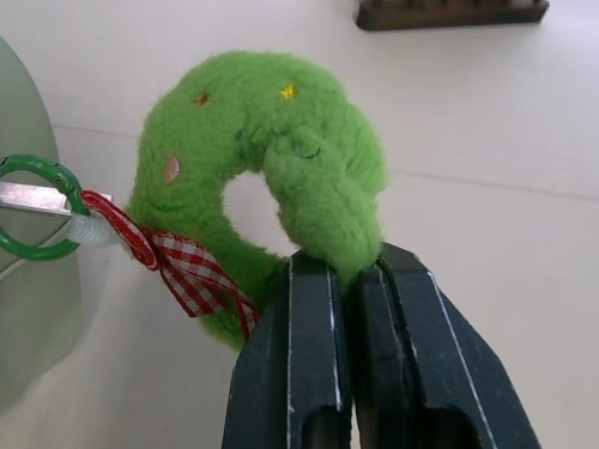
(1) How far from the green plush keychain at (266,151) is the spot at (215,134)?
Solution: Straight-line distance, the spot at (215,134) to the green plush keychain at (266,151): 0.012 m.
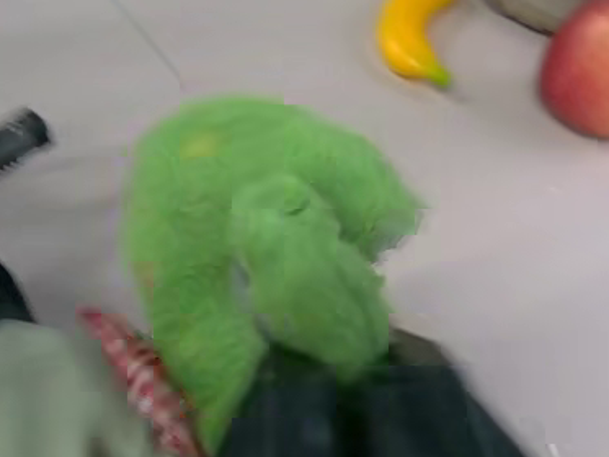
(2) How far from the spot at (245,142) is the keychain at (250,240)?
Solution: Straight-line distance, the keychain at (250,240) to the spot at (245,142): 0.022 m.
